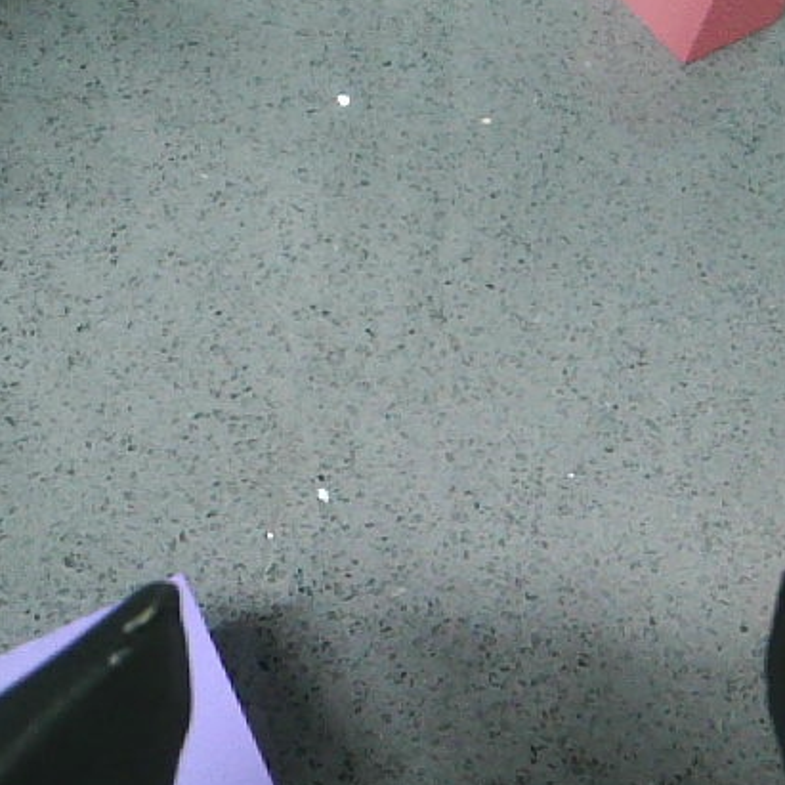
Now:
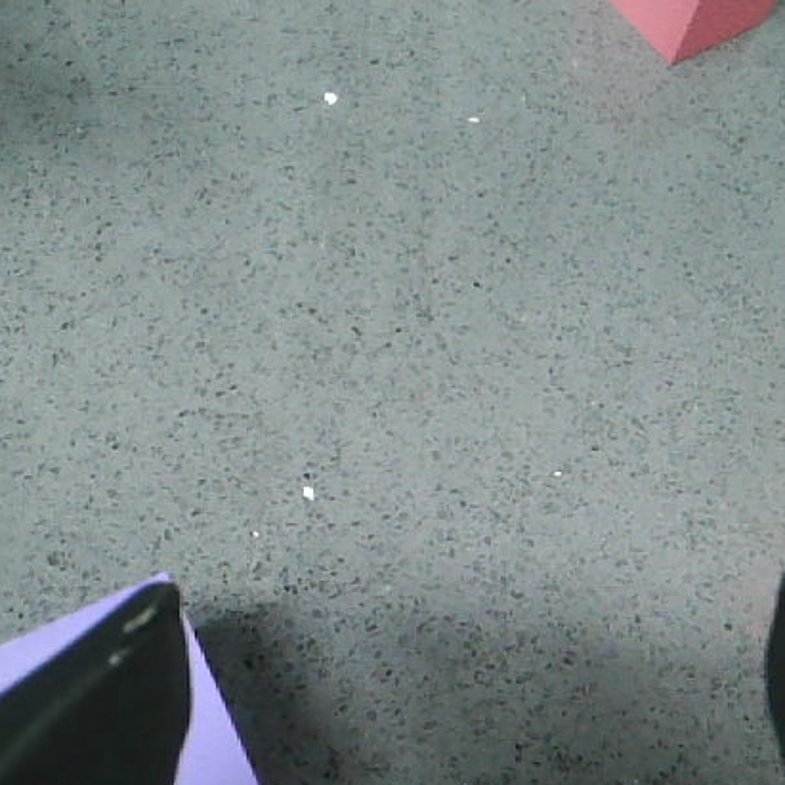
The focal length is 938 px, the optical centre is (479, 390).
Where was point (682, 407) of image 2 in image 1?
[697, 408]
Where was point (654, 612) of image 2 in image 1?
[668, 614]
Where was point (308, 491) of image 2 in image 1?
[322, 493]
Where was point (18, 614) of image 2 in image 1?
[34, 615]
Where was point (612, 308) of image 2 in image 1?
[625, 309]
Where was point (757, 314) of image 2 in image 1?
[771, 314]
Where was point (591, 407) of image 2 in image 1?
[605, 409]
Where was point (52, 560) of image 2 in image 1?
[68, 562]
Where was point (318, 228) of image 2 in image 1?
[331, 230]
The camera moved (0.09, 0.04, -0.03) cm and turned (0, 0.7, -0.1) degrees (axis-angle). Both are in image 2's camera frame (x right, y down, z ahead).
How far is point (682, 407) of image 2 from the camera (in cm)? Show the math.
In image 1: (697, 408)
Lens distortion: small
Corrected for the turn = (697, 408) rotated by (0, -0.7, 0.1) degrees = (685, 408)
Parallax in x = 685 − 682 = 3 px, too small to triangulate
Depth ≈ 34.2 cm
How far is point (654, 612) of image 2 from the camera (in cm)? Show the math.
In image 1: (668, 614)
Lens distortion: small
Corrected for the turn = (668, 614) rotated by (0, -0.7, 0.1) degrees = (656, 614)
Parallax in x = 656 − 654 = 2 px, too small to triangulate
Depth ≈ 30.5 cm
